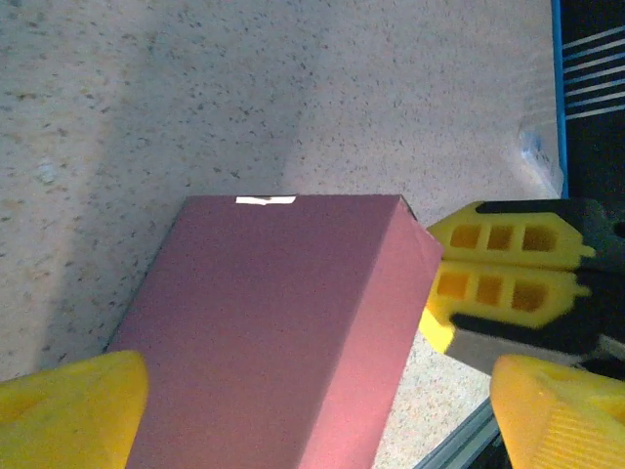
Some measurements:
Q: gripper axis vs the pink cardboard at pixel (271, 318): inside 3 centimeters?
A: yes
